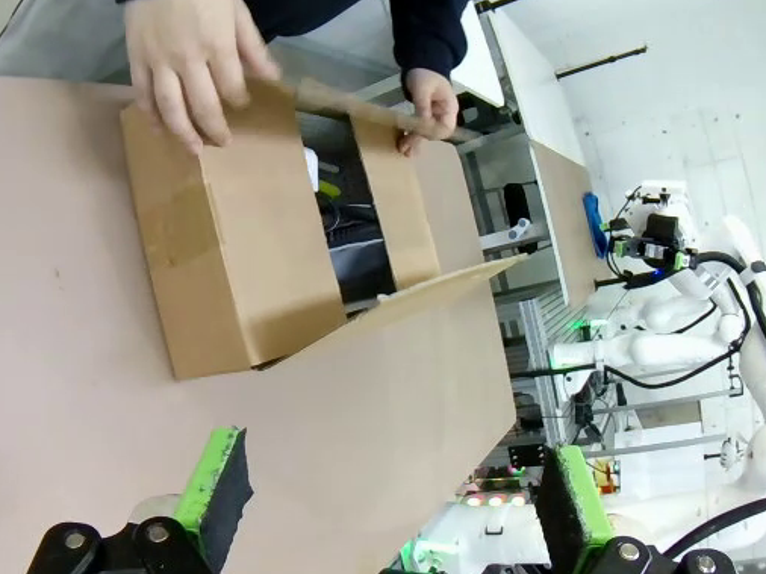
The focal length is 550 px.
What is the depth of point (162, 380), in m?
0.458
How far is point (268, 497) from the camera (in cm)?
52.9
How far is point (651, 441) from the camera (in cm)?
179.8
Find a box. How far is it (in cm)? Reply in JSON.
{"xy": [242, 277], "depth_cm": 41.2}
